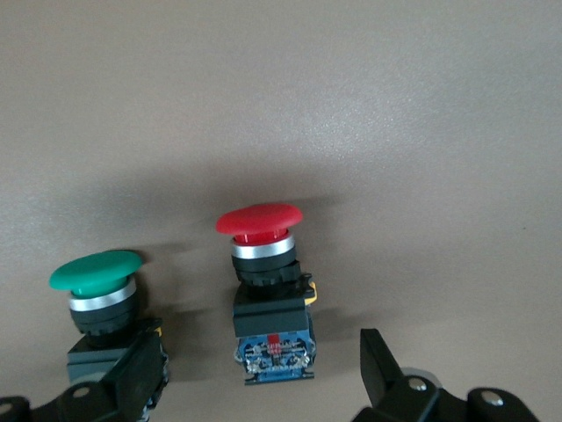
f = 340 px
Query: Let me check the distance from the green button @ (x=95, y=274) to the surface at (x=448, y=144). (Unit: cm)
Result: It comes to 17.7 centimeters.
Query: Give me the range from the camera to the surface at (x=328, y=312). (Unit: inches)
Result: Roughly 7.1 inches.
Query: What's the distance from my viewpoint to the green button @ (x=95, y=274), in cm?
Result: Around 15.2 centimeters.
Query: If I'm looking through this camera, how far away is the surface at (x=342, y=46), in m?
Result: It's 0.160 meters away.
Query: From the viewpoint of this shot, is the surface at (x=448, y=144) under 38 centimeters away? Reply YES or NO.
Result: YES
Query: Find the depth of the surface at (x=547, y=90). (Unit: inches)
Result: Around 6.3 inches.
